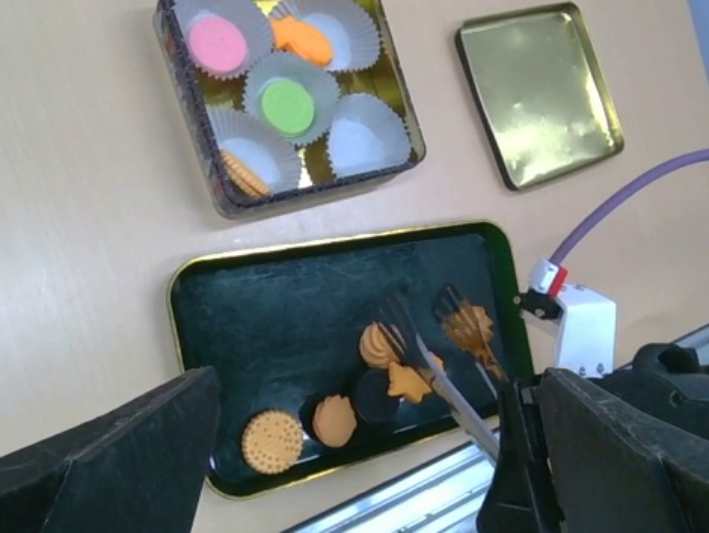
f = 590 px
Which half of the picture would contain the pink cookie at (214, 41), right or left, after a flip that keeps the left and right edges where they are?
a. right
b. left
b
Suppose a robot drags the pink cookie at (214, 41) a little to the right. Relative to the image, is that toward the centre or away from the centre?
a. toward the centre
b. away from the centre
a
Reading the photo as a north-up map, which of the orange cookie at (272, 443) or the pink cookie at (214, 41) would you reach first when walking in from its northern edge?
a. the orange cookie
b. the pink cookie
b
